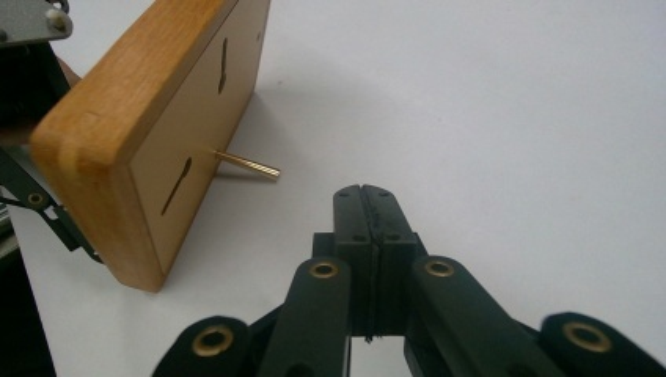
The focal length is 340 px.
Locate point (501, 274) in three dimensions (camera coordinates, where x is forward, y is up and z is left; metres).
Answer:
(0.168, -0.043, -0.084)

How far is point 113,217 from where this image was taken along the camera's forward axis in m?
0.112

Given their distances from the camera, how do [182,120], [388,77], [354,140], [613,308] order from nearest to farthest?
[182,120] < [613,308] < [354,140] < [388,77]

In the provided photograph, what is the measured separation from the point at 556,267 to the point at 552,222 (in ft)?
0.088

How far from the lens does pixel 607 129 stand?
0.217 meters

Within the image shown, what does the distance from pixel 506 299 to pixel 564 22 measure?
260mm

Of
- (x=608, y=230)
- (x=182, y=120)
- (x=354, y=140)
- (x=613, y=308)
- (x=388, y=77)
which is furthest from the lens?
(x=388, y=77)

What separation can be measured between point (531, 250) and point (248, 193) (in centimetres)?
16.0

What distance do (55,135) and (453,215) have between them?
0.175 metres

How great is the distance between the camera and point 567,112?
0.749ft

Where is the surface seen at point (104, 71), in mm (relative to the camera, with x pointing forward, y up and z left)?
(103, 35, 69)

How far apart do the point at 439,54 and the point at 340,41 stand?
3.38 inches

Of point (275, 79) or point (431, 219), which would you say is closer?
point (431, 219)

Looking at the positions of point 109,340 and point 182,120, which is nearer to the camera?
point 182,120

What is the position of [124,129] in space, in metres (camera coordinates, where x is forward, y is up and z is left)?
(0.095, 0.016, 0.058)

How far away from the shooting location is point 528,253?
0.173 metres

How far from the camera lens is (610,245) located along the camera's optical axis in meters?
0.172

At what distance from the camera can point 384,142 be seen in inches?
8.91

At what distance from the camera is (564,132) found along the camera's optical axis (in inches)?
8.59

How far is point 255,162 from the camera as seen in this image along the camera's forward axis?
21.3 centimetres

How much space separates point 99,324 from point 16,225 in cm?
10.2

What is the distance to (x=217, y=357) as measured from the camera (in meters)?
0.052

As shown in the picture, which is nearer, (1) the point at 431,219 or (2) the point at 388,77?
(1) the point at 431,219
